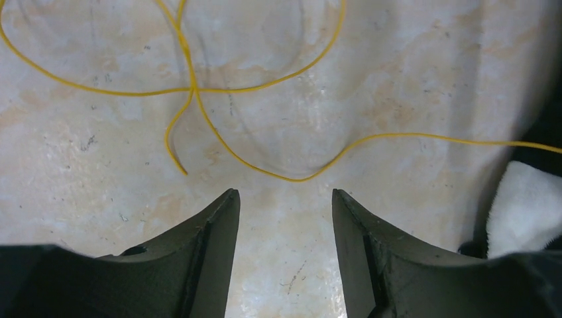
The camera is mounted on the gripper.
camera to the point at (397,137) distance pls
roughly 0.214 m
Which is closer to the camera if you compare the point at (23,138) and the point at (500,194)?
the point at (23,138)
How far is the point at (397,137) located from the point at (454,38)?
roughly 0.081 m
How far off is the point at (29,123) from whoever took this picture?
roughly 0.160 m
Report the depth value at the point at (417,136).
roughly 0.218 m
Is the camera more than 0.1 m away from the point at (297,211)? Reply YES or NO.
YES
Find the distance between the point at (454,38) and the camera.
roughly 0.204 m
